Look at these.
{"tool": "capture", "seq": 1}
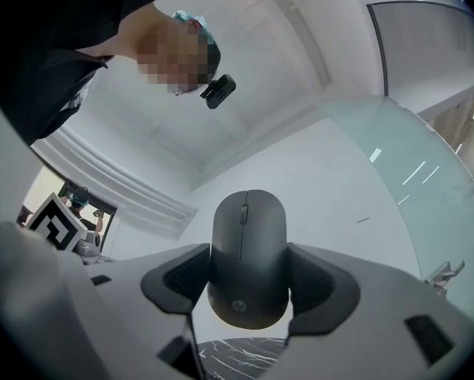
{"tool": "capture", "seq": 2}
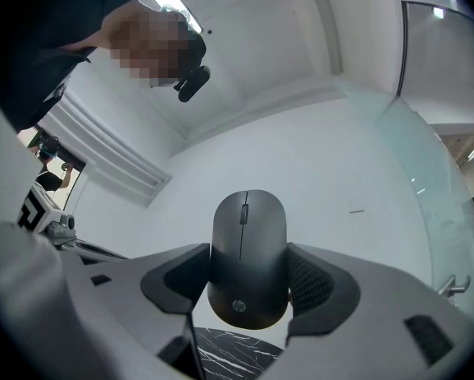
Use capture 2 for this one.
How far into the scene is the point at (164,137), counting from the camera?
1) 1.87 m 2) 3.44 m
1) 1.87 m
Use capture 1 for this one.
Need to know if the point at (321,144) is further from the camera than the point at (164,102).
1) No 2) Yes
1) No
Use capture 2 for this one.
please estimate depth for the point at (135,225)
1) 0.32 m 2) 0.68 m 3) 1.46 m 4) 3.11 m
3) 1.46 m
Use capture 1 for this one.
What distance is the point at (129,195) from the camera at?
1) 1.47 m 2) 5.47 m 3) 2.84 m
1) 1.47 m
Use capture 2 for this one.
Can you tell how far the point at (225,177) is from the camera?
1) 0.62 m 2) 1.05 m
2) 1.05 m
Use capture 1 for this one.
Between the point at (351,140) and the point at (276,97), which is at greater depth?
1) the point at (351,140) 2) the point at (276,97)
2) the point at (276,97)
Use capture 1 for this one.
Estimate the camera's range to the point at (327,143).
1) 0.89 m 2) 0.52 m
1) 0.89 m
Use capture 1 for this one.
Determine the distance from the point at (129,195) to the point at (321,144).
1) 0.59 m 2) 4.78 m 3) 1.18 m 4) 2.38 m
4) 2.38 m
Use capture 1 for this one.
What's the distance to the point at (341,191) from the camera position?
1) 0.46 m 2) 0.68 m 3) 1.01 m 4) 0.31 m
2) 0.68 m
